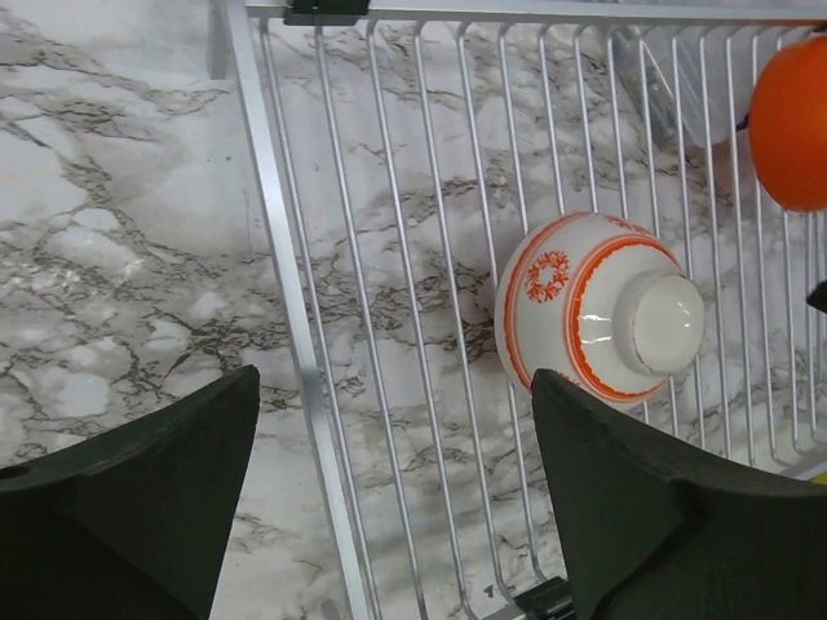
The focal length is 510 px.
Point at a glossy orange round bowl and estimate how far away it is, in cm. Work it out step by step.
Pixel: (788, 109)
Edge pixels: (787, 47), (787, 209)
Apparent span = 209 - 47 = 162 px
Real span ≈ 10.1 cm
Distance from the camera = focal length × real span / apparent span = 510 × 10.1 / 162 = 31.8 cm
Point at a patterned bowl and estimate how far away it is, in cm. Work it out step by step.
Pixel: (598, 306)
Edge pixels: (499, 287), (703, 330)
Apparent span = √((703 - 499)² + (330 - 287)²) = 208 px
Real span ≈ 9.8 cm
Distance from the camera = focal length × real span / apparent span = 510 × 9.8 / 208 = 24.0 cm
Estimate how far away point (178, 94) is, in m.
0.241
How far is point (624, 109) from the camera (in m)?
0.348
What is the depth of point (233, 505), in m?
0.128
